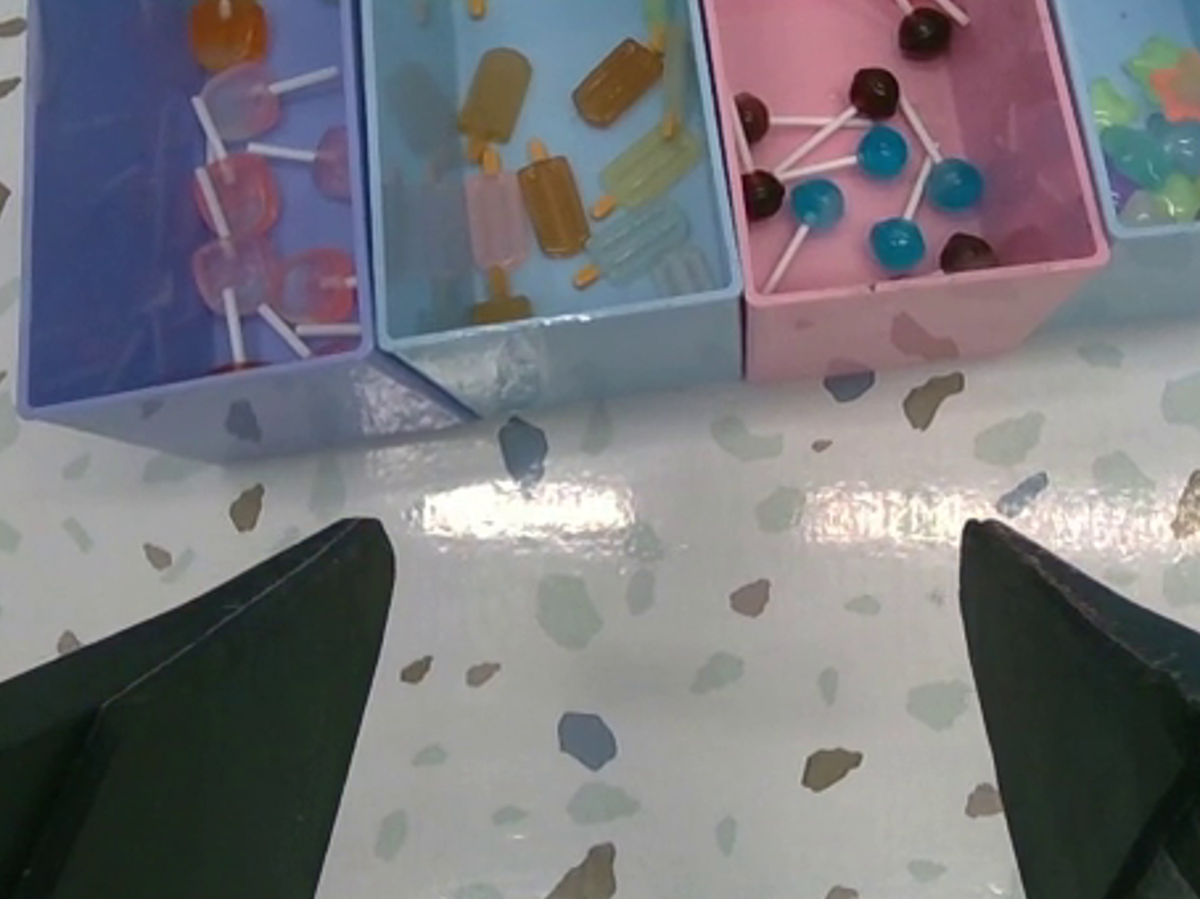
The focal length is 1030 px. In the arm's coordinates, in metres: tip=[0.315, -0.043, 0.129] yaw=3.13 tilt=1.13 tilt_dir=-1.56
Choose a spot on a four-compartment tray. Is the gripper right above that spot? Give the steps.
Four-compartment tray: pixel (923, 297)
Spot straight below the gripper: (709, 603)
Gap right in the picture ≈ 0.047 m
Gap up in the picture ≈ 0.059 m
Picture right, in the arm's axes = (cos(yaw), sin(yaw)) = (cos(3.13), sin(3.13)) = (-1.000, 0.012)
Picture up, in the arm's axes = (-sin(yaw), cos(yaw)) = (-0.012, -1.000)
Move = gap right × picture right + gap up × picture up = 0.047 × (-1.000, 0.012) + 0.059 × (-0.012, -1.000) = (-0.048, -0.058) m
New position = tip + move = (0.315, -0.043) + (-0.048, -0.058) = (0.267, -0.101) m
Length of the move = √((-0.048)² + (-0.058)²) = 0.075 m
Lined up (within 0.02 m)? 0.075 ≥ 0.02, so no
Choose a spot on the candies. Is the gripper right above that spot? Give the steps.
Candies: pixel (559, 194)
Spot straight below the gripper: (709, 603)
Gap right in the picture ≈ -0.041 m
Gap up in the picture ≈ 0.109 m
Picture right, in the arm's axes = (cos(yaw), sin(yaw)) = (cos(3.13), sin(3.13)) = (-1.000, 0.012)
Picture up, in the arm's axes = (-sin(yaw), cos(yaw)) = (-0.012, -1.000)
Move = gap right × picture right + gap up × picture up = -0.041 × (-1.000, 0.012) + 0.109 × (-0.012, -1.000) = (0.040, -0.109) m
New position = tip + move = (0.315, -0.043) + (0.040, -0.109) = (0.355, -0.152) m
Length of the move = √(0.040² + (-0.109)²) = 0.116 m
Lined up (within 0.02 m)? 0.116 ≥ 0.02, so no
